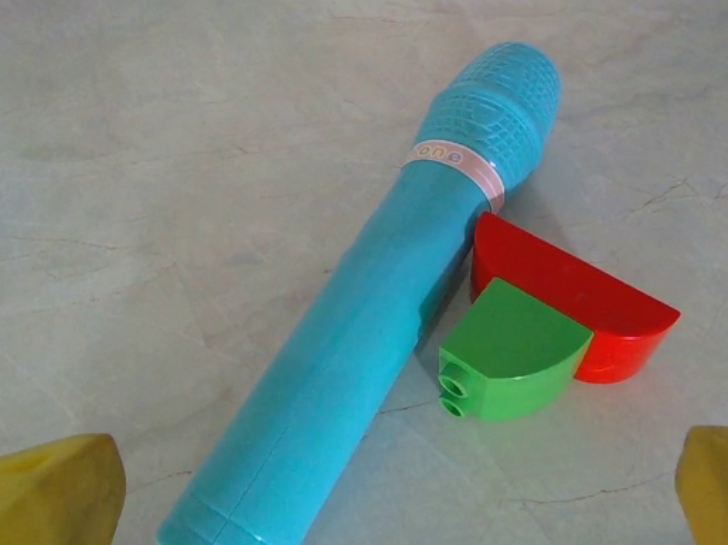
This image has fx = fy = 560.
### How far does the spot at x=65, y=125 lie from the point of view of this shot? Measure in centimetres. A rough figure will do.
27

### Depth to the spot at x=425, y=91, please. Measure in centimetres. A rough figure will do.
26

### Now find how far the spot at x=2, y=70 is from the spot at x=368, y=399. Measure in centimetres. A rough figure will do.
29

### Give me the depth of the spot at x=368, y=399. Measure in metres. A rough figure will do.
0.15

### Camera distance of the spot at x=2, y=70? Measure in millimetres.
303

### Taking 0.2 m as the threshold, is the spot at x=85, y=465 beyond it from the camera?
No

